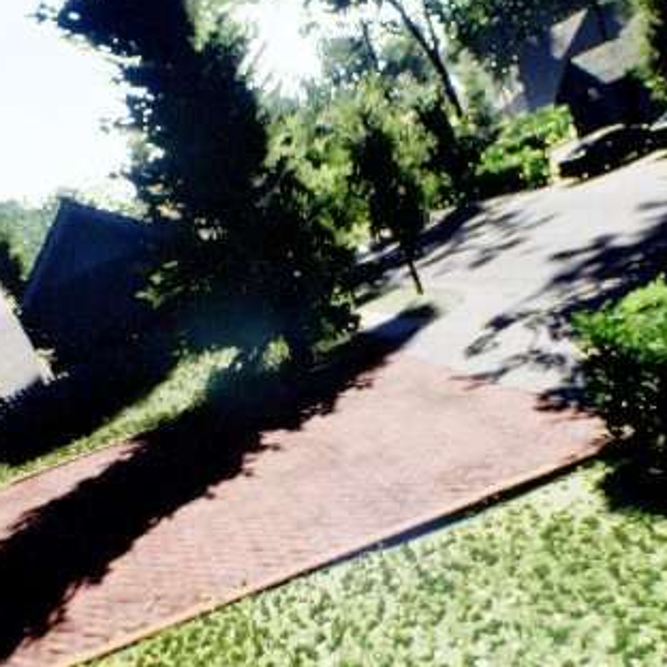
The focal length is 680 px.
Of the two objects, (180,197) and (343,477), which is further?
(180,197)

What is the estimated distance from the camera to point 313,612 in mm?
6597

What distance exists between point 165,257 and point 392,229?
789 centimetres

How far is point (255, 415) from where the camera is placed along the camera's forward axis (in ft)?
50.5

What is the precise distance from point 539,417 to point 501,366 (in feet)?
9.86

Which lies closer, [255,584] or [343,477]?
[255,584]

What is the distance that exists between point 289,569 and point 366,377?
8.54 metres

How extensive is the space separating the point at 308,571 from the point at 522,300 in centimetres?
1151

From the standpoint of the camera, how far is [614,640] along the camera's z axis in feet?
16.9

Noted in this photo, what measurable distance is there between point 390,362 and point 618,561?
1067cm

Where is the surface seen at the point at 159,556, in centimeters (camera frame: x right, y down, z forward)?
(-245, 315, 913)

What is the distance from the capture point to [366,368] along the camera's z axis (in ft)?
55.0

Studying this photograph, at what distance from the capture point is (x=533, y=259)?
2152 centimetres

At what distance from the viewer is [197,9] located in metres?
17.8

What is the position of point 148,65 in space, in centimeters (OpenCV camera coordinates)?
(-496, -696, 1915)

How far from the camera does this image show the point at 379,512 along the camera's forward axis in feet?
28.6

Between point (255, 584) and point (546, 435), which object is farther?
point (546, 435)

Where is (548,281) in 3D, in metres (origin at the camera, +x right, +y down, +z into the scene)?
(5.48, -1.21, 18.26)

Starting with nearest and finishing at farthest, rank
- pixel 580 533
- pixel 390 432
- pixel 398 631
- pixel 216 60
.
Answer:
pixel 398 631 < pixel 580 533 < pixel 390 432 < pixel 216 60

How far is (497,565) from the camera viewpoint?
6791mm

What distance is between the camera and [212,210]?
1816 cm

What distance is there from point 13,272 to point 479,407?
41.9 m

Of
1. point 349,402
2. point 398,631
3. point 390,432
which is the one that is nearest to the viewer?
point 398,631
